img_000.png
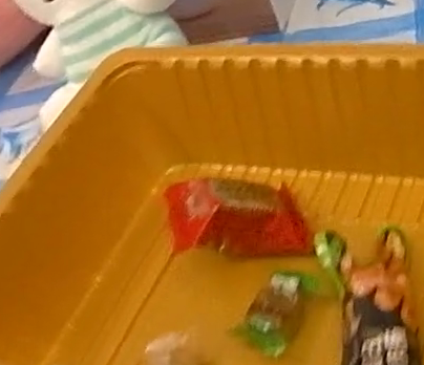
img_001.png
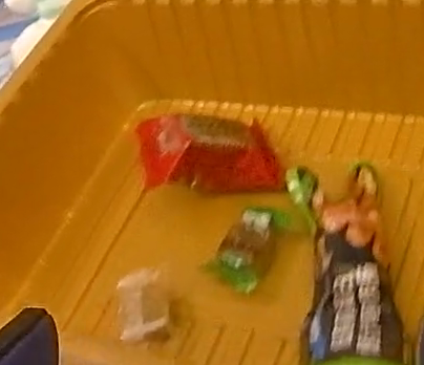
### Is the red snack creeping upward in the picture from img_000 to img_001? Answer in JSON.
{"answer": "yes"}

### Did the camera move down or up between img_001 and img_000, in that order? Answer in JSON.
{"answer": "up"}

